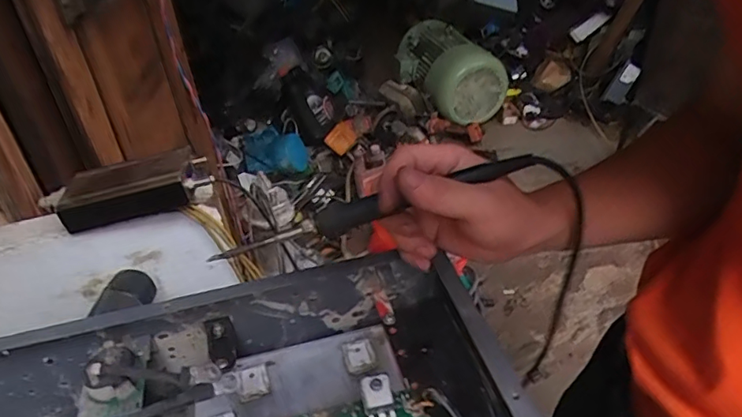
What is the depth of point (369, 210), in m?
0.338
